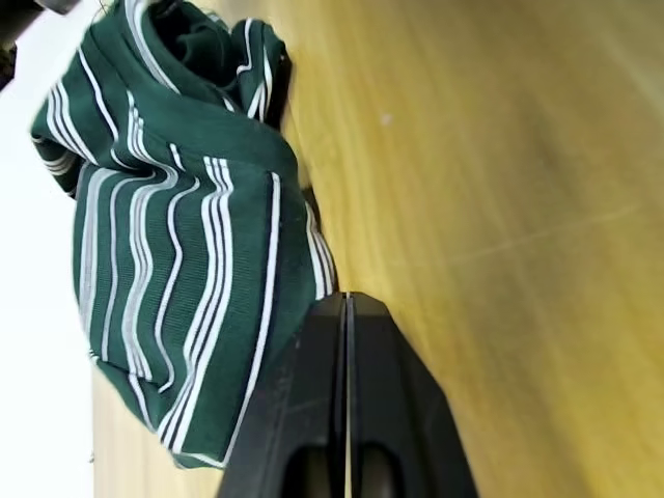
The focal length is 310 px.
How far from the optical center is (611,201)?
0.062 m

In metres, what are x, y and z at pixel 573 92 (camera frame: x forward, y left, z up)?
(0.067, -0.051, 0.038)

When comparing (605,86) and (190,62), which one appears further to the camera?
(190,62)

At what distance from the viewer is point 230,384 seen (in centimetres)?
9.4

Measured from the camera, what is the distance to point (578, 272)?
0.066 metres

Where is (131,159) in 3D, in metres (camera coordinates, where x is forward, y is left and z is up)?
(0.145, 0.095, 0.051)

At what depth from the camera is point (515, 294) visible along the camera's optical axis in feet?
0.245

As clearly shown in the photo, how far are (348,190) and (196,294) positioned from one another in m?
0.066

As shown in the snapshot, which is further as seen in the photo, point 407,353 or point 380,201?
point 380,201

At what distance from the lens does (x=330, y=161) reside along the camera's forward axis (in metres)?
0.126

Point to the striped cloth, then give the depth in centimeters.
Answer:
(176,249), 11.8 centimeters

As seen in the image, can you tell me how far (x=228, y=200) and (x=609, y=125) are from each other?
10.0cm

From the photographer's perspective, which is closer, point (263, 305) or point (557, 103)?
point (557, 103)

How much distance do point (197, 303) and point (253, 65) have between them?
11.7 centimetres

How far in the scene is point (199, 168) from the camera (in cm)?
12.5

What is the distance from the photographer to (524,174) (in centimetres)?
7.4

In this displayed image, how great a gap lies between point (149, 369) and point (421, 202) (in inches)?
4.79

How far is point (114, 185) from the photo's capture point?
152 mm
